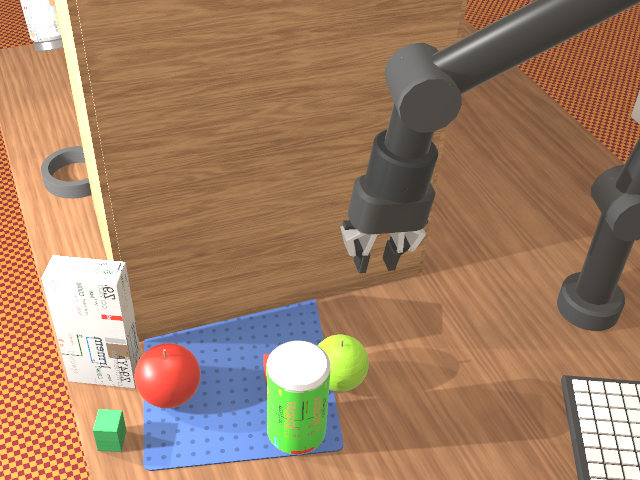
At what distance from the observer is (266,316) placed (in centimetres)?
107.5

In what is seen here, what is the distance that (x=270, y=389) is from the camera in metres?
0.87

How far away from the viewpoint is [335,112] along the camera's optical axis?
0.91m

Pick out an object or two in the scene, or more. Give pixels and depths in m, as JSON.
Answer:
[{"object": "box", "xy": [93, 319], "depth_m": 0.910}, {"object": "jar", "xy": [42, 24], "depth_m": 1.276}]

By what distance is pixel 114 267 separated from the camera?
2.915 feet

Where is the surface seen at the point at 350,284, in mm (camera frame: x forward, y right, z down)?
(1106, 40, 58)

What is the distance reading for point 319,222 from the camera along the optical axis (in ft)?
3.31

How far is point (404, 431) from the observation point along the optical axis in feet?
3.14

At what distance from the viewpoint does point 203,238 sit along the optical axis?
96.3 cm

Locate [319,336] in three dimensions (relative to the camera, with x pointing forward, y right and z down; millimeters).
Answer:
(1054, -1, 121)

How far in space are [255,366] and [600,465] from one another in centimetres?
40.6

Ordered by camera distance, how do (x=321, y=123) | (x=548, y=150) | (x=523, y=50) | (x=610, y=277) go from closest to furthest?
1. (x=523, y=50)
2. (x=321, y=123)
3. (x=610, y=277)
4. (x=548, y=150)

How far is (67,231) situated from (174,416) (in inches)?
14.22

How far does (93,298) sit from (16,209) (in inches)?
66.66

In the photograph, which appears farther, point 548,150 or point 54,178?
point 548,150

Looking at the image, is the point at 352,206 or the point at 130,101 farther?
the point at 352,206

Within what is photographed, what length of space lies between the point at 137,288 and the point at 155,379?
0.381ft

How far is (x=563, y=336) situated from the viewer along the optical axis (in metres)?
1.07
